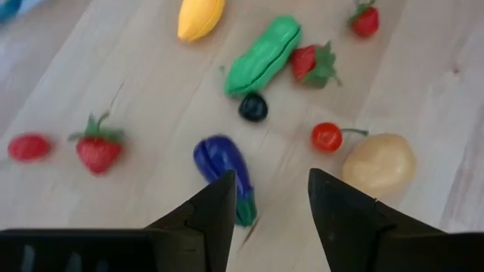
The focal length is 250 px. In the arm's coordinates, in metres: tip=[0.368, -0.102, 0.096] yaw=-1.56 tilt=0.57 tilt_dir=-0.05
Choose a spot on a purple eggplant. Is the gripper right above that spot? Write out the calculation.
Purple eggplant: at (221, 160)
Spot straight below the gripper: (254, 186)
Gap right in the picture ≈ -0.024 m
Gap up in the picture ≈ 0.018 m
Picture right, in the arm's axes = (cos(yaw), sin(yaw)) = (cos(-1.56), sin(-1.56)) = (0.011, -1.000)
Picture up, in the arm's axes = (-sin(yaw), cos(yaw)) = (1.000, 0.011)
Move = gap right × picture right + gap up × picture up = -0.024 × (0.011, -1.000) + 0.018 × (1.000, 0.011) = (0.018, 0.024) m
New position = tip + move = (0.368, -0.102) + (0.018, 0.024) = (0.386, -0.078) m
Distance to move = √(0.018² + 0.024²) = 0.030 m
Lined up (within 0.02 m)? 0.030 ≥ 0.02, so no
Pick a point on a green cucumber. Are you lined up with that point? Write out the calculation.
Green cucumber: at (263, 55)
Spot straight below the gripper: (254, 186)
Gap right in the picture ≈ 0.008 m
Gap up in the picture ≈ 0.104 m
Picture right, in the arm's axes = (cos(yaw), sin(yaw)) = (cos(-1.56), sin(-1.56)) = (0.011, -1.000)
Picture up, in the arm's axes = (-sin(yaw), cos(yaw)) = (1.000, 0.011)
Move = gap right × picture right + gap up × picture up = 0.008 × (0.011, -1.000) + 0.104 × (1.000, 0.011) = (0.104, -0.007) m
New position = tip + move = (0.368, -0.102) + (0.104, -0.007) = (0.472, -0.109) m
Distance to move = √(0.104² + (-0.007)²) = 0.104 m
Lined up (within 0.02 m)? 0.104 ≥ 0.02, so no
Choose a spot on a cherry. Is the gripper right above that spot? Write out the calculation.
Cherry: at (326, 136)
Spot straight below the gripper: (254, 186)
Gap right in the picture ≈ 0.057 m
Gap up in the picture ≈ 0.038 m
Picture right, in the arm's axes = (cos(yaw), sin(yaw)) = (cos(-1.56), sin(-1.56)) = (0.011, -1.000)
Picture up, in the arm's axes = (-sin(yaw), cos(yaw)) = (1.000, 0.011)
Move = gap right × picture right + gap up × picture up = 0.057 × (0.011, -1.000) + 0.038 × (1.000, 0.011) = (0.039, -0.057) m
New position = tip + move = (0.368, -0.102) + (0.039, -0.057) = (0.407, -0.159) m
Distance to move = √(0.039² + (-0.057)²) = 0.069 m
Lined up (within 0.02 m)? 0.069 ≥ 0.02, so no
